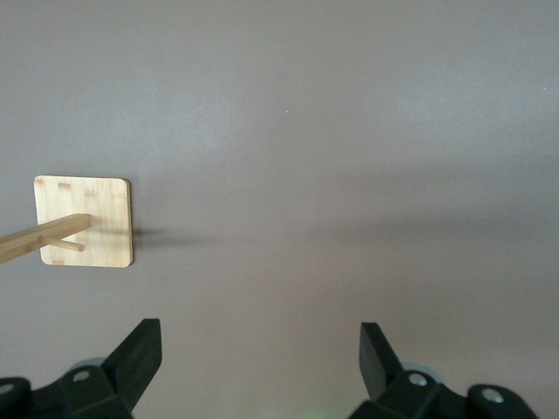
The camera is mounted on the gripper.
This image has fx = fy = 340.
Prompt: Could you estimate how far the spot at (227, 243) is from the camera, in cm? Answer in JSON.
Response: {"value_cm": 61.0}

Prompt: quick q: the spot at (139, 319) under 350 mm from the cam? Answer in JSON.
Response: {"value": false}

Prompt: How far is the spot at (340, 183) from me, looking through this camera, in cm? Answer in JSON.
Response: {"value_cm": 59.2}

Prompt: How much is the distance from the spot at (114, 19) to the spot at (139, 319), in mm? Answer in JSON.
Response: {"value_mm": 521}

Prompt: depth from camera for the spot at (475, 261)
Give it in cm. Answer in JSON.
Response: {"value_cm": 61.9}

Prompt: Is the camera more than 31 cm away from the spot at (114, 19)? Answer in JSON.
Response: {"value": true}

